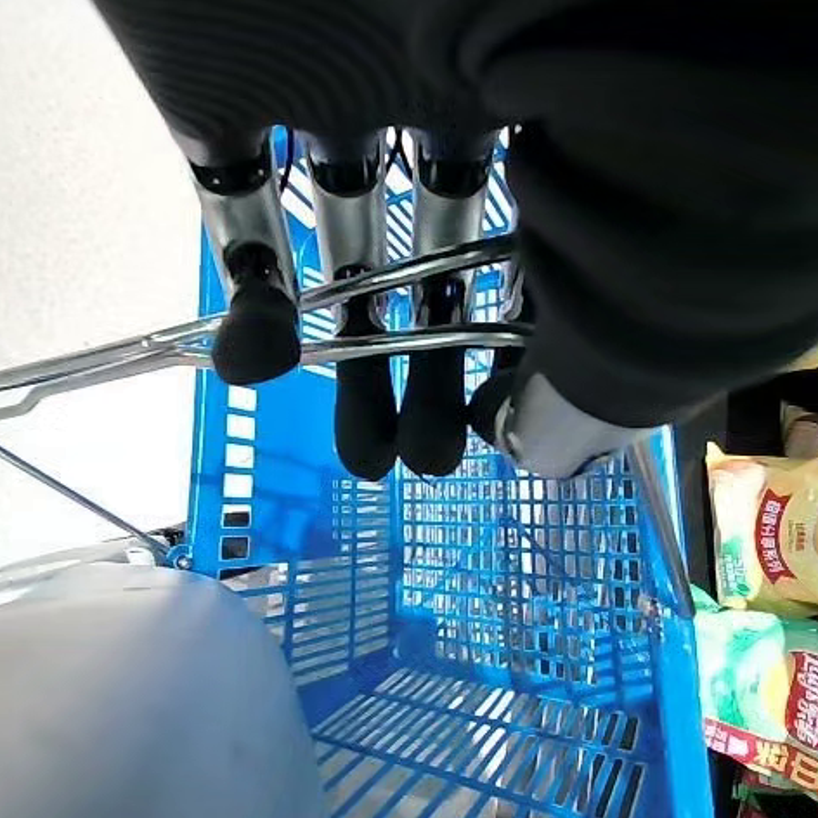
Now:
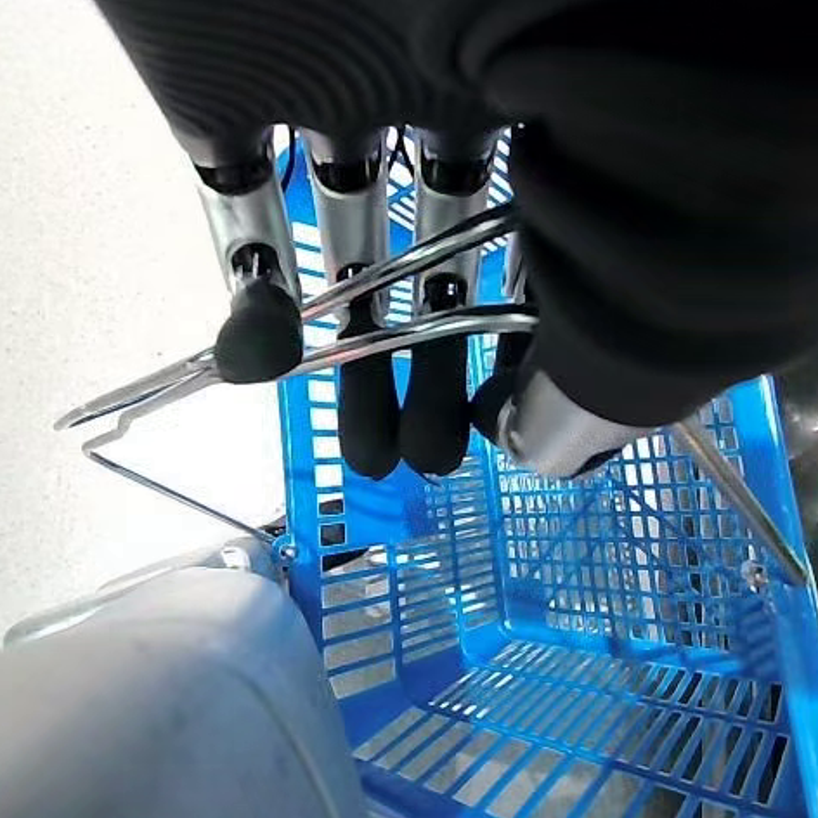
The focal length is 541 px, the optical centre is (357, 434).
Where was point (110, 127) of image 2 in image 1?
[70, 113]
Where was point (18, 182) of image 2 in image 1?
out of view
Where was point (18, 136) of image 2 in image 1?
out of view
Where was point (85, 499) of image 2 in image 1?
out of view
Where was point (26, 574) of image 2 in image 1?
out of view
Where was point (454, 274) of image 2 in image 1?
on the gripper
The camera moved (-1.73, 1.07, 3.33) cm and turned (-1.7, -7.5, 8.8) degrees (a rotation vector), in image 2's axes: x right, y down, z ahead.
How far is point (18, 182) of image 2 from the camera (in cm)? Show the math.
Same point in image 1: out of view, so can't triangulate
Estimated depth ≈ 57.0 cm
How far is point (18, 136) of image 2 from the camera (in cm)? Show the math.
Same point in image 1: out of view, so can't triangulate
Estimated depth ≈ 57.9 cm
